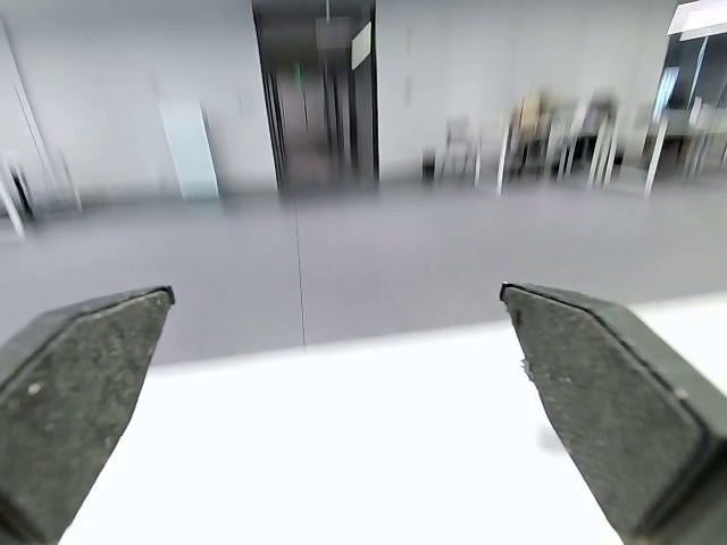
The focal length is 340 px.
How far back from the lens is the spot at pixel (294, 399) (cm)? 31.3
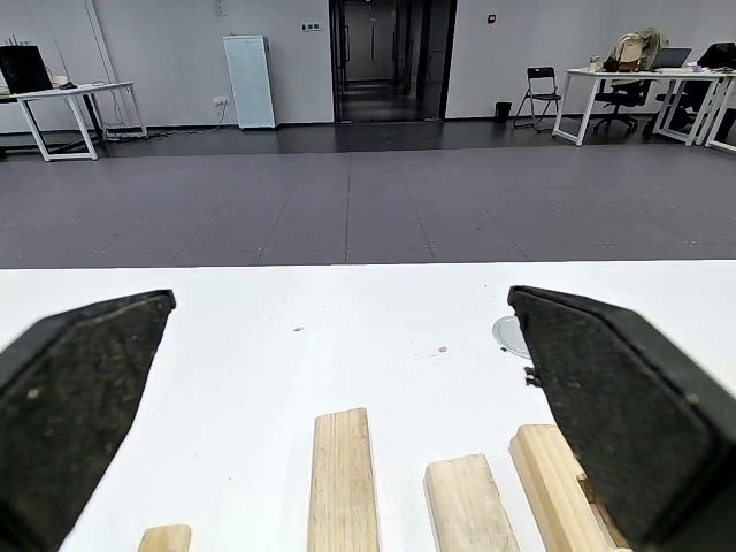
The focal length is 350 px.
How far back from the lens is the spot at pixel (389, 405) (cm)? 27.3
